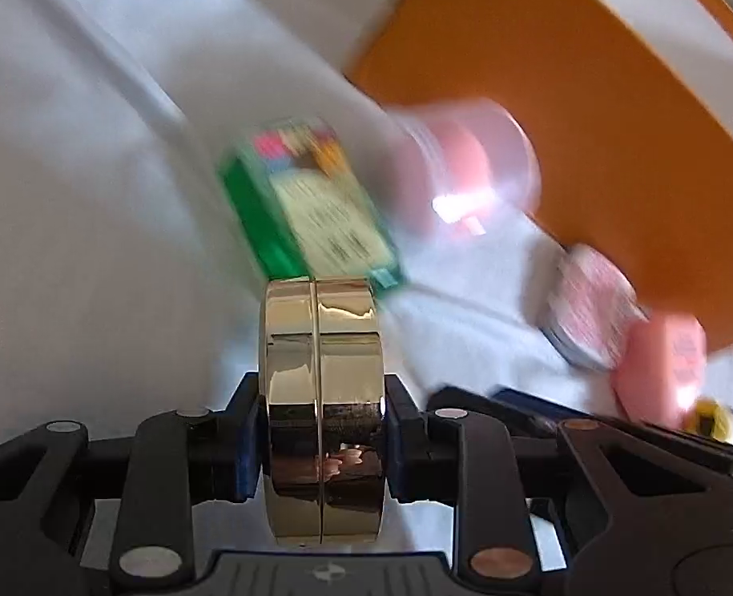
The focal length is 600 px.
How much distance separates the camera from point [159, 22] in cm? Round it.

Approx. 24 cm.

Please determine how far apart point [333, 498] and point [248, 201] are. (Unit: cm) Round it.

Approx. 13 cm.

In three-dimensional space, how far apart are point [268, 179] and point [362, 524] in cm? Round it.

Approx. 13 cm.

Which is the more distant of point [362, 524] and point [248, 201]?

Point [248, 201].

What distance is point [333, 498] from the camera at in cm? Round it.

Approx. 12 cm.

